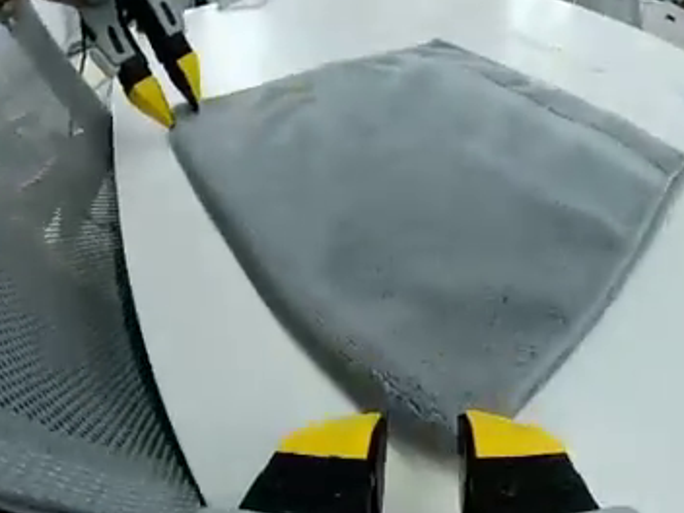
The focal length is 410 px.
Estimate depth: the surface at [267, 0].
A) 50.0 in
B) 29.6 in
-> B
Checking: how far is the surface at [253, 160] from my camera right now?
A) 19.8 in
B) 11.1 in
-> B
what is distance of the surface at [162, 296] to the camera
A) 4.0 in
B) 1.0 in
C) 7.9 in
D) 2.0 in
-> C
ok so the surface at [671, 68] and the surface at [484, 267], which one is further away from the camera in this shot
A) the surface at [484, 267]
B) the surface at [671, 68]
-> B
